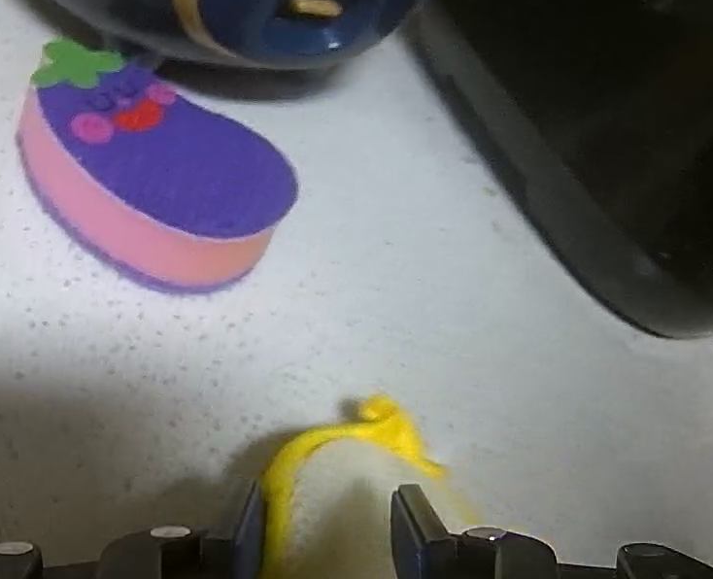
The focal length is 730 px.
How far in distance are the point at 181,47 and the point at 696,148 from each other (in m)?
0.23

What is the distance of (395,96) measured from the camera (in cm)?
40.8

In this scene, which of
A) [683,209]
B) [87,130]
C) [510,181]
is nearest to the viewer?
[87,130]

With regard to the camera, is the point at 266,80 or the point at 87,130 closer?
the point at 87,130

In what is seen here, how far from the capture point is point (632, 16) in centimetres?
31.0

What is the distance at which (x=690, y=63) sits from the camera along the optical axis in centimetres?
29.1

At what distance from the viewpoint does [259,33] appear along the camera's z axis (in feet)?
0.89

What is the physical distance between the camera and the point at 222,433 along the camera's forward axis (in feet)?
0.71

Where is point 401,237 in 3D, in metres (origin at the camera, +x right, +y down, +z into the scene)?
(0.020, -0.023, 0.322)

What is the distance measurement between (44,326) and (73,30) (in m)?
0.17

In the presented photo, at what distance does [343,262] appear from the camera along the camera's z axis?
29.3 cm

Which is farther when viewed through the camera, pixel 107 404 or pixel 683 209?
pixel 683 209

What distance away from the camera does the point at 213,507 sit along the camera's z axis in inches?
7.85

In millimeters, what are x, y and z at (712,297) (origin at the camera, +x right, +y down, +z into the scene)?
(176, 2, 330)

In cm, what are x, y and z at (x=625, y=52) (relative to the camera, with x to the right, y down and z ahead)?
(12.7, -11.3, 31.6)

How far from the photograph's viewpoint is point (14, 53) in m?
0.28

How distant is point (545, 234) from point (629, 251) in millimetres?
64

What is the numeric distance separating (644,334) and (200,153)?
0.26 meters

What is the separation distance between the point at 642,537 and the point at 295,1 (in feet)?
0.85

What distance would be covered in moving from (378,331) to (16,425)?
140 mm

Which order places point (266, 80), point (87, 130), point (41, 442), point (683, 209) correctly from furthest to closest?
point (266, 80), point (683, 209), point (87, 130), point (41, 442)

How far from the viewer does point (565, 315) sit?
13.67 inches

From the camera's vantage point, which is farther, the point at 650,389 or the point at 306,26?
the point at 650,389
